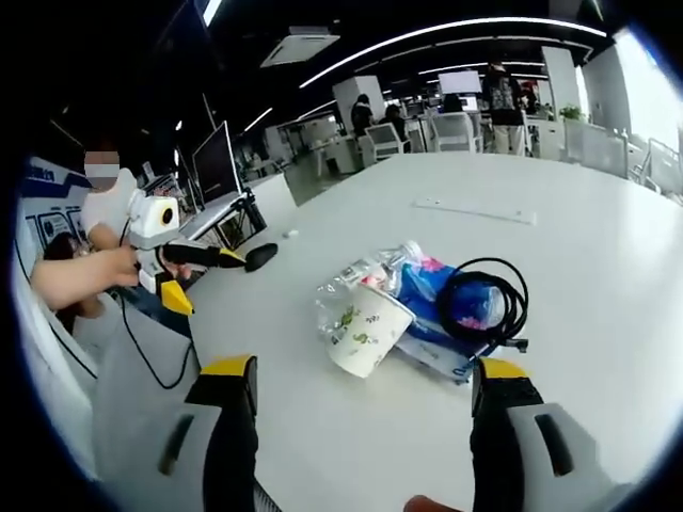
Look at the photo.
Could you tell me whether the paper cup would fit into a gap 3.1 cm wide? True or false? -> false
